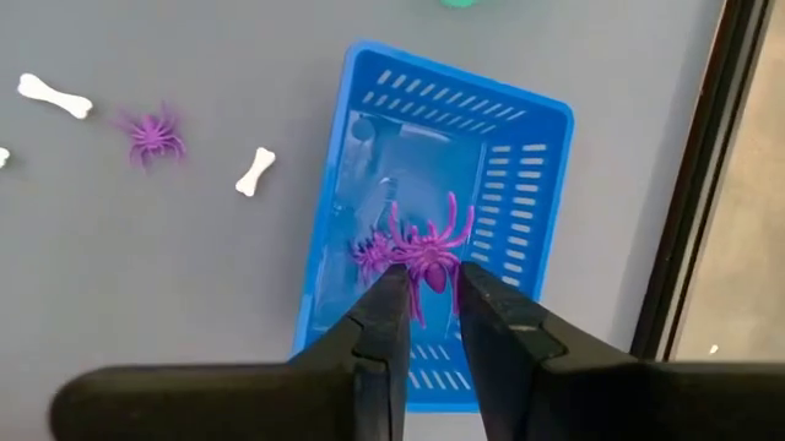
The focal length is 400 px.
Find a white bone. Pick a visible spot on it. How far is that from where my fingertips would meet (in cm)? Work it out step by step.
Where the fingertips would meet: pixel (432, 287), depth ≈ 10.9 cm
White bone: pixel (265, 157), depth ≈ 19.9 cm
Forward = object depth - fingertip depth = 19.9 - 10.9 = 9.0 cm
Right of the fingertips ≈ -7.4 cm
Down from the fingertips ≈ -4.9 cm
Total distance = √(forward² + right² + down²) = √(9.0² + (-7.4)² + (-4.9)²) = 12.6 cm
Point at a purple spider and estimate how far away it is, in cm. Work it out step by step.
Pixel: (151, 130)
Edges: (131, 141), (177, 128)
Size in the image = √((177 - 131)² + (141 - 128)²) = 48 px
Actual size ≈ 2.1 cm
Distance from the camera = focal length × actual size / size in the image = 400 × 2.1 / 48 = 17.5 cm
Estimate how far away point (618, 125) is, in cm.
27.2
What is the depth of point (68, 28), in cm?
17.1
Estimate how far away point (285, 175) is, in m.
0.21
